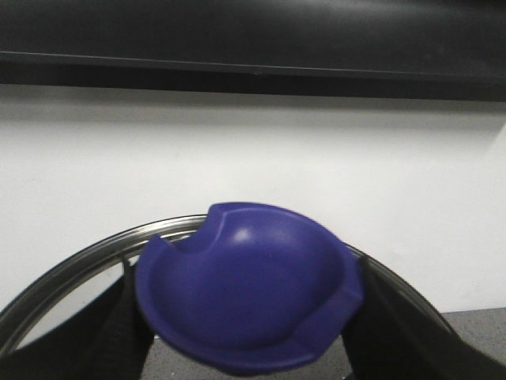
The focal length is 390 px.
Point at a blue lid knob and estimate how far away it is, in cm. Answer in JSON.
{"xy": [254, 294], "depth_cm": 11.0}
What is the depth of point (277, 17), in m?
0.317
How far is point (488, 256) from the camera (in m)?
0.508
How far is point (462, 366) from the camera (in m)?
0.066
